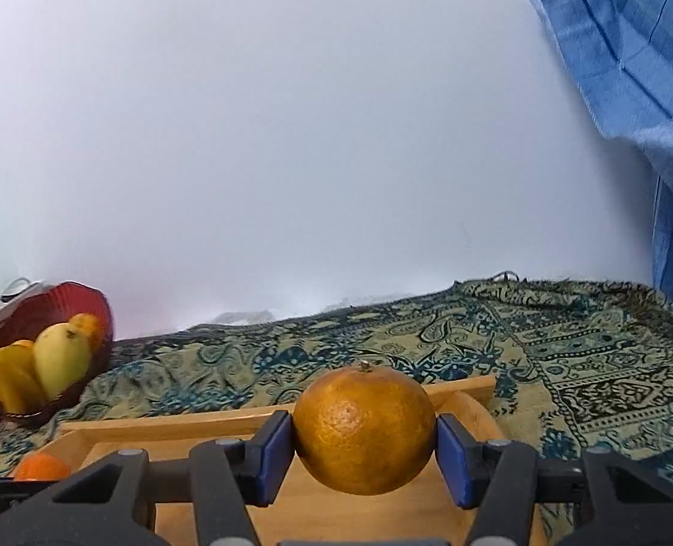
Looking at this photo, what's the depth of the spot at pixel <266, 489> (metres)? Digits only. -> 0.096
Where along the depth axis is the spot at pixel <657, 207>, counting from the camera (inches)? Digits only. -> 19.7
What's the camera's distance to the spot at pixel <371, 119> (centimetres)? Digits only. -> 56.3
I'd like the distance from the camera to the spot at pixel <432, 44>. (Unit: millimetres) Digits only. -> 521
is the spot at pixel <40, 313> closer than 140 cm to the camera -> Yes
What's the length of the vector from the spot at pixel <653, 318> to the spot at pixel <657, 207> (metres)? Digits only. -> 0.223
